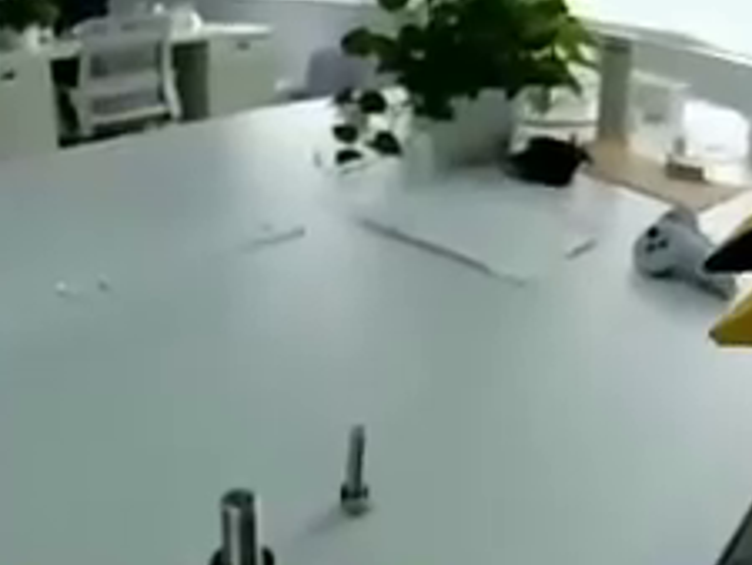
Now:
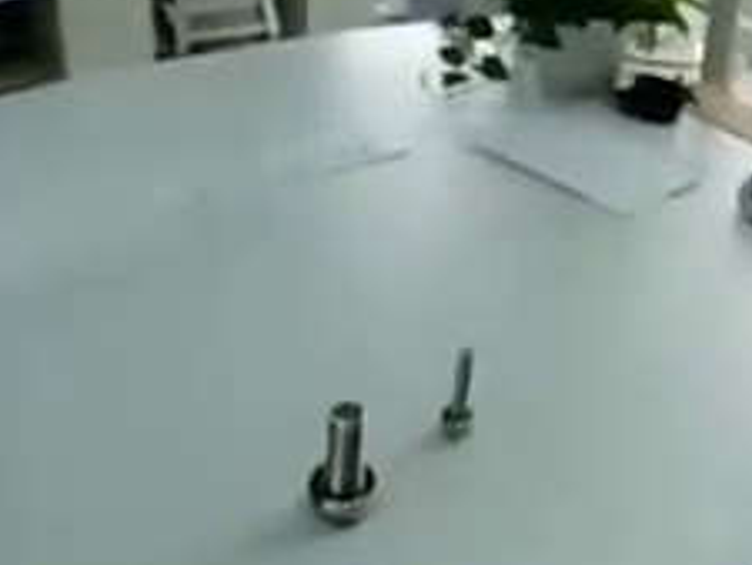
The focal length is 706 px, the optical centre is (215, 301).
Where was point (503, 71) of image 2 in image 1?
[395, 146]
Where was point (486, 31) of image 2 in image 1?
[379, 106]
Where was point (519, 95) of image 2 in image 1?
[413, 168]
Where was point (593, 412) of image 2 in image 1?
[492, 479]
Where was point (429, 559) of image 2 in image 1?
out of view
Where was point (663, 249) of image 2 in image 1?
[560, 310]
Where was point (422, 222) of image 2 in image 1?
[317, 302]
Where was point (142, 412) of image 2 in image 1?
[45, 506]
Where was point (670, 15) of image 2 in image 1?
[562, 77]
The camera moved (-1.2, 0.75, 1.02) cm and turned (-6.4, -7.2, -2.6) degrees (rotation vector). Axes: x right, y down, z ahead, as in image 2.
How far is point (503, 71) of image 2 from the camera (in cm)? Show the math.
In image 1: (395, 146)
Lens distortion: too large to triangulate
Depth ~ 87.8 cm
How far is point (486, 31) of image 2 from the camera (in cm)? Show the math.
In image 1: (379, 106)
Lens distortion: too large to triangulate
Depth ~ 93.5 cm
